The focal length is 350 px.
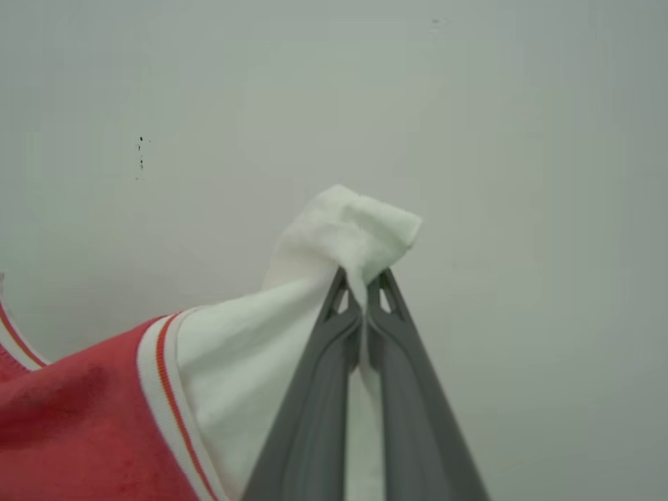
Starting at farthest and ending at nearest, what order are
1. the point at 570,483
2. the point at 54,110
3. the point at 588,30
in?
the point at 54,110, the point at 570,483, the point at 588,30

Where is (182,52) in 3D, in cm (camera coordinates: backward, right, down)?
(-36.7, -15.9, -20.8)

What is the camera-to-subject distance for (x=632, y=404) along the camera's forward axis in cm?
31.9

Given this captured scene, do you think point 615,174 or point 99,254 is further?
point 99,254

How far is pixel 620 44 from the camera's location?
0.283 m

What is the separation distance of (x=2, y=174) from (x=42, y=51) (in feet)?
0.512

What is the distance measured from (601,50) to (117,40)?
1.608 ft

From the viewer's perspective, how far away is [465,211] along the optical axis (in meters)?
0.330

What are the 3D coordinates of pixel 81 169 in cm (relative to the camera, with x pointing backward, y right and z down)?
(-40.9, -29.0, -9.3)

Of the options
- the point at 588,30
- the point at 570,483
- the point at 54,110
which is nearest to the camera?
the point at 588,30

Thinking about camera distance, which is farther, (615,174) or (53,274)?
(53,274)

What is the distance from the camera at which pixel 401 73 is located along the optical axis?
32.6 centimetres

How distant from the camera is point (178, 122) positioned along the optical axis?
0.378 m

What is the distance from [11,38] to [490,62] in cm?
54.1

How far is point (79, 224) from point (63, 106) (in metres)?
0.136

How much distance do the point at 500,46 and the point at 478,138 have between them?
3.39 inches

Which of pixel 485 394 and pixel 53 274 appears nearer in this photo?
pixel 485 394

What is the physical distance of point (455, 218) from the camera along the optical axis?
0.332 m

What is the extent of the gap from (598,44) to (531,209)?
0.161 meters

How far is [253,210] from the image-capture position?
37.4 cm

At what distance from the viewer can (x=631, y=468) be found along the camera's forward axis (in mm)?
326

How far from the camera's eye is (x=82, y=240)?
42.0 centimetres

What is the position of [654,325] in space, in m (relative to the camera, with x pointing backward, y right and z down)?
(-0.306, 0.311, 0.074)
